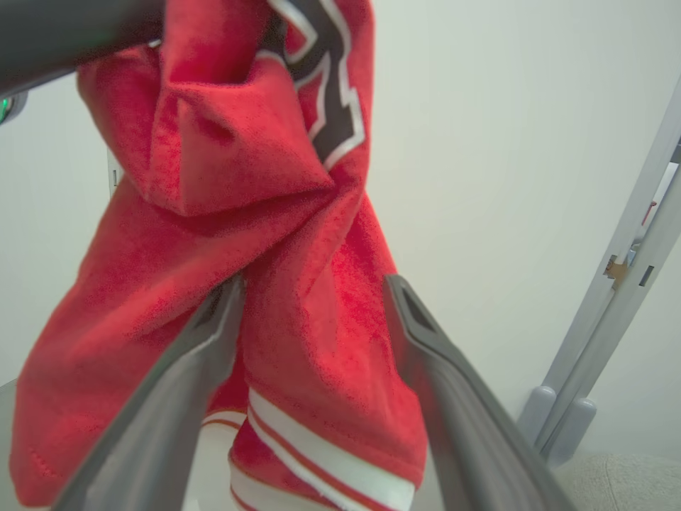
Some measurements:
Question: Camera-to-spot at (x=660, y=39) range in inches? No need to be exact.
Answer: 19

Question: What's the camera's distance to the spot at (x=45, y=120) in inches? No need to be exact.
Answer: 20

Question: how far away is the spot at (x=641, y=358) from the camera in this shot
Give it in inches. No need to be exact.
Answer: 23

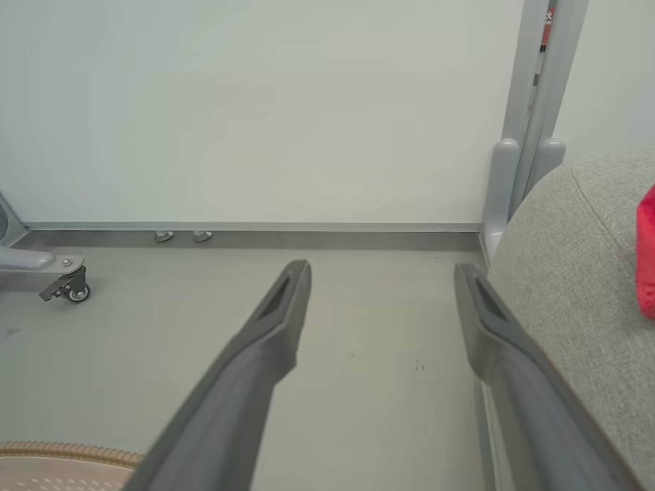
Question: Camera-to-spot at (x=565, y=313) range in inches? No need to be exact.
Answer: 8

Question: What's the camera's distance to the spot at (x=17, y=108) in inches? No need to be exact.
Answer: 24

Question: how far away is the spot at (x=0, y=201) from the camera in this shot
Give it in inches. No need to be exact.
Answer: 29

